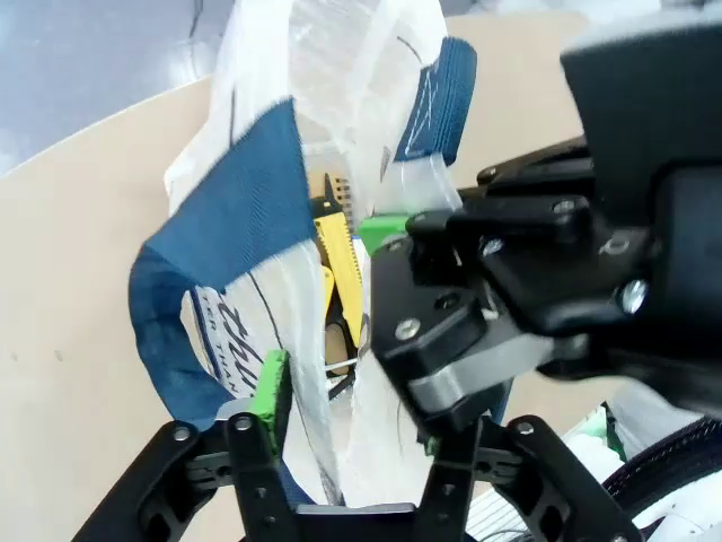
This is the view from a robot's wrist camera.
camera distance the surface at x=324, y=192 minus the surface at x=141, y=496 = 12.3 inches.
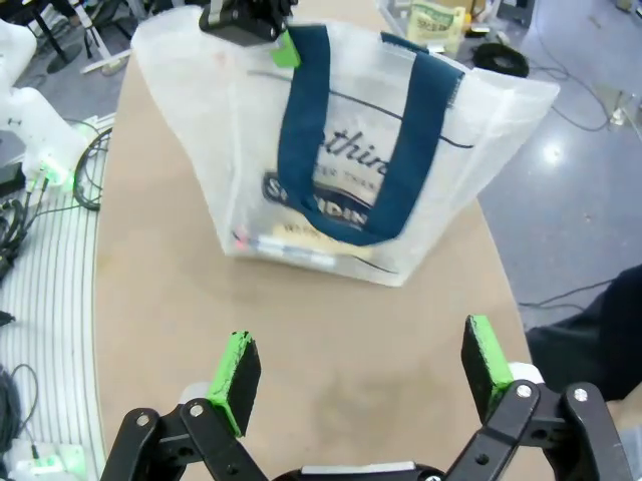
camera distance the surface at x=185, y=172 minus the surface at x=281, y=419 = 5.8 inches.
